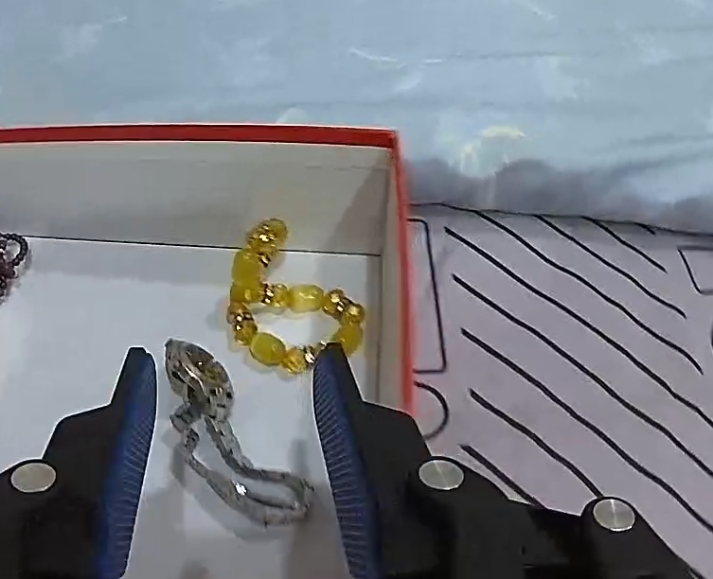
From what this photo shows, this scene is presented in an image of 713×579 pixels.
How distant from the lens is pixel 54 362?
0.208m

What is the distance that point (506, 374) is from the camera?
215 mm

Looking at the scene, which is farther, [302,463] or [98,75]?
[98,75]

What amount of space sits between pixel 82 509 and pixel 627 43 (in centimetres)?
36.2

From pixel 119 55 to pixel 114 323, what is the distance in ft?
0.514

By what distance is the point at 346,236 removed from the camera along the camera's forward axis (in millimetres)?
239

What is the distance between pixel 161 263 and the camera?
9.48 inches

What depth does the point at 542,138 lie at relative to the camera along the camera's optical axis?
0.807ft

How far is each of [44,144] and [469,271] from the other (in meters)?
0.182

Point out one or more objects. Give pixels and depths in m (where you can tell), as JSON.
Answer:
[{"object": "silver watch", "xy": [222, 438], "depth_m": 0.191}, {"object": "yellow bead bracelet", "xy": [291, 298]}, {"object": "striped mat", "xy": [656, 389], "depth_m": 0.212}]

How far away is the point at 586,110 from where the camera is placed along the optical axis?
264 mm

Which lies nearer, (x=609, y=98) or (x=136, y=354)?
(x=136, y=354)

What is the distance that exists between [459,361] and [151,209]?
0.137 meters

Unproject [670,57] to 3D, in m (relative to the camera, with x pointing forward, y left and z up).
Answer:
(0.309, -0.204, 0.134)

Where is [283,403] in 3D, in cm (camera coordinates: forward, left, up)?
(20.7, 2.5, -4.1)

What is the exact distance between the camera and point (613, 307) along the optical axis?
23.4 centimetres

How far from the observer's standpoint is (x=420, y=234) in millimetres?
256

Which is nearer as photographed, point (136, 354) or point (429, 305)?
point (136, 354)
